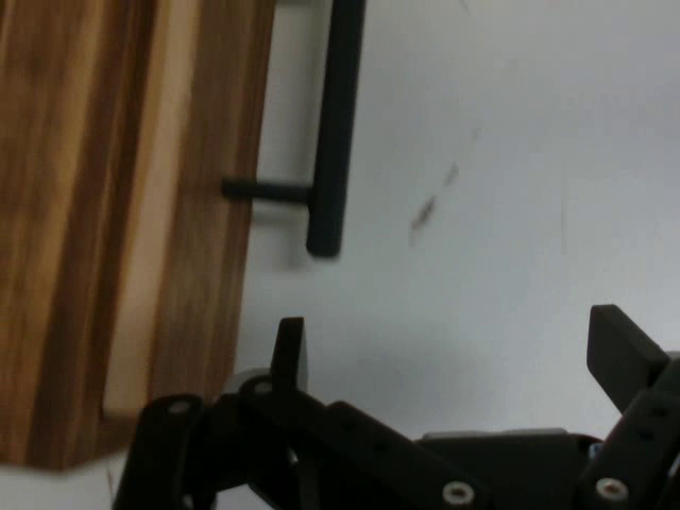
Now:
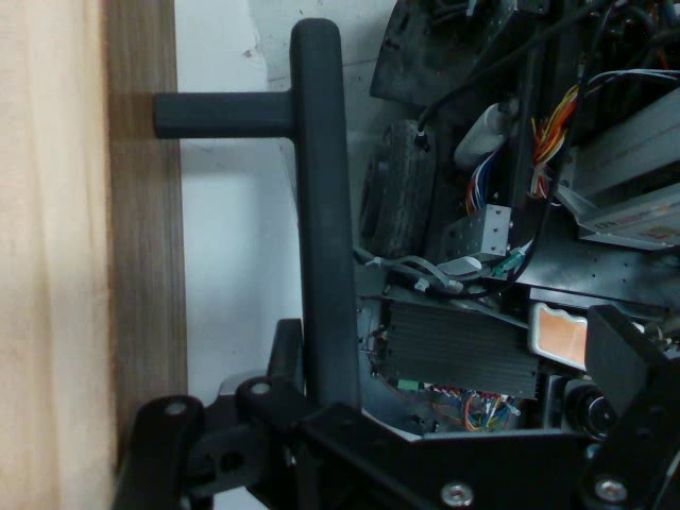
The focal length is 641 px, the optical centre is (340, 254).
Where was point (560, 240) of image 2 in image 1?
out of view
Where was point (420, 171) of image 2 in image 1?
out of view
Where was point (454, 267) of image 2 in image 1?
out of view
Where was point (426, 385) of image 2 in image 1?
out of view
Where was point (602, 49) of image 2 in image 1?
out of view
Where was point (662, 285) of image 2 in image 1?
out of view
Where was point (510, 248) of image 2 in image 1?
out of view
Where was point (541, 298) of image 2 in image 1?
out of view
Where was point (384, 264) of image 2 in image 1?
out of view
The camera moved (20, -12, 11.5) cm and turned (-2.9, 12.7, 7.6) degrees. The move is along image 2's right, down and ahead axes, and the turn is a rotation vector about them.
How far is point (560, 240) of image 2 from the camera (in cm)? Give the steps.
Same point in image 1: out of view, so can't triangulate
Depth by eye ≈ 62.8 cm
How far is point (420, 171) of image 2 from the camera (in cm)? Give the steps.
Same point in image 1: out of view, so can't triangulate
Depth by eye ≈ 65.5 cm
